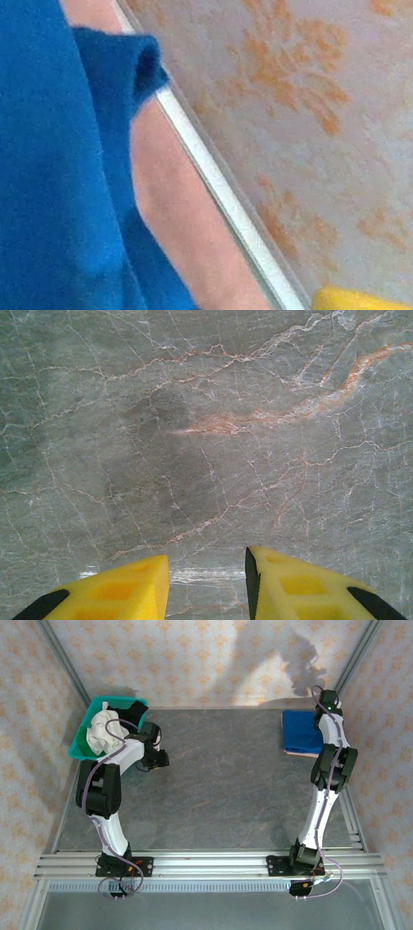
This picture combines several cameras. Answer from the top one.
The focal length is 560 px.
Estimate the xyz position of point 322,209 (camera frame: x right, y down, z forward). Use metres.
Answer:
(0.046, 0.021, 0.235)

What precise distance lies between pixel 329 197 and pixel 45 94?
0.14 meters

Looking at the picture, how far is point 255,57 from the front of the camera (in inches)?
8.48

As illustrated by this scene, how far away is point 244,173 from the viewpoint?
26.7cm

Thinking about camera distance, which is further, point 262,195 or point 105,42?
point 262,195

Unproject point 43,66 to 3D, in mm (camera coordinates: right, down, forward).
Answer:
(-35, -19, 115)

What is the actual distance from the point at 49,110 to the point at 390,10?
0.10 meters

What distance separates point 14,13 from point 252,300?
0.434 ft

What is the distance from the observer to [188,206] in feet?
0.65

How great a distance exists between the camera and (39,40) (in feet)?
0.38

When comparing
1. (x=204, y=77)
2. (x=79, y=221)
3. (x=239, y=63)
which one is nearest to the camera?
(x=79, y=221)

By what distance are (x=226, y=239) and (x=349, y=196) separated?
1.99 inches

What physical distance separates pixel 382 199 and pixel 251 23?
0.254 feet

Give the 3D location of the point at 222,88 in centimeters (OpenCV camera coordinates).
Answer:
(0.6, -2.9, 24.3)

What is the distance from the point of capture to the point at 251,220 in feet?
0.90

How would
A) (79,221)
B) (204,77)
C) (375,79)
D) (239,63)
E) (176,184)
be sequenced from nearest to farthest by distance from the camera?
1. (79,221)
2. (375,79)
3. (176,184)
4. (239,63)
5. (204,77)

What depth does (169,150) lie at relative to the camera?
0.647ft

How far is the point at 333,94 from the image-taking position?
7.58 inches

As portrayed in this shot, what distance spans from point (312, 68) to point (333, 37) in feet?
0.06

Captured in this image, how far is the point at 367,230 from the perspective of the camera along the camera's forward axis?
219mm

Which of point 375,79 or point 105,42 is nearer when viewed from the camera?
point 105,42

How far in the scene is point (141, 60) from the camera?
0.14 meters

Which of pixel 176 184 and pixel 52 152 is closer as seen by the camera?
pixel 52 152
